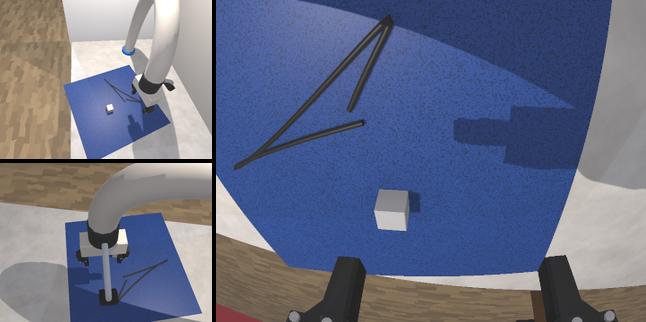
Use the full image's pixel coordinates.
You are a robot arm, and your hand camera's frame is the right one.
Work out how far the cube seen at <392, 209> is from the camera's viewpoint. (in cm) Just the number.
25.4
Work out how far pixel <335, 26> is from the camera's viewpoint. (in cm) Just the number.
17.2
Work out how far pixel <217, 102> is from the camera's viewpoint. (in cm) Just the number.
21.4
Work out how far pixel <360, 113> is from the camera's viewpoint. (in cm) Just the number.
21.8
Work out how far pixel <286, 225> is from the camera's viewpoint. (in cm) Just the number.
33.5
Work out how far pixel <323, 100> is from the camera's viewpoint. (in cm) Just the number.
21.1
